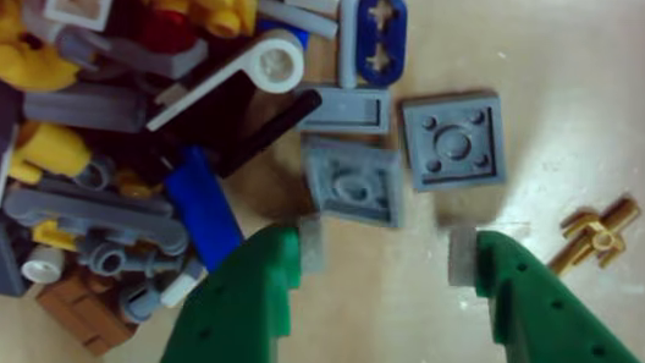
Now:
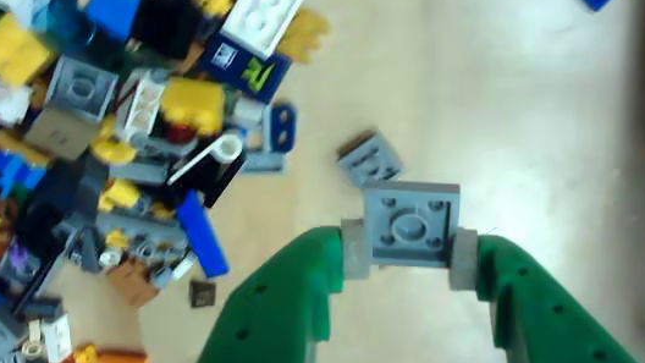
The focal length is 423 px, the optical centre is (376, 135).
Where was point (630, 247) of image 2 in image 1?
out of view
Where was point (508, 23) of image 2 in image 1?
out of view
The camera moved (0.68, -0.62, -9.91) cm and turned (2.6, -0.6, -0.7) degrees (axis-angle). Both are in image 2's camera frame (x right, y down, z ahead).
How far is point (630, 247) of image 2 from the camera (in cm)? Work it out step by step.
In image 1: out of view, so can't triangulate
Depth by eye ~ 17.9 cm
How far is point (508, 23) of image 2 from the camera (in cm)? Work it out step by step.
In image 1: out of view, so can't triangulate
Depth by eye ~ 15.5 cm
